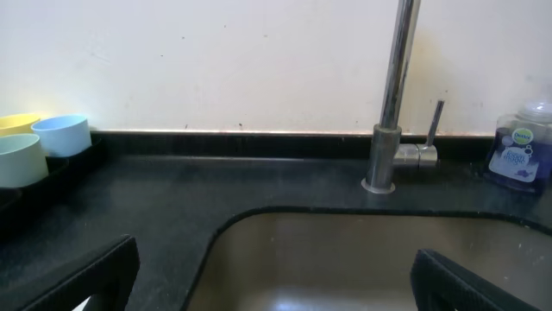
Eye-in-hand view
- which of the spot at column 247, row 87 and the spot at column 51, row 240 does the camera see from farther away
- The spot at column 247, row 87
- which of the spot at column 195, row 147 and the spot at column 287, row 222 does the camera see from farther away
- The spot at column 195, row 147
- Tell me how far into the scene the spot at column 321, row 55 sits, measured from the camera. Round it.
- Roughly 45 centimeters
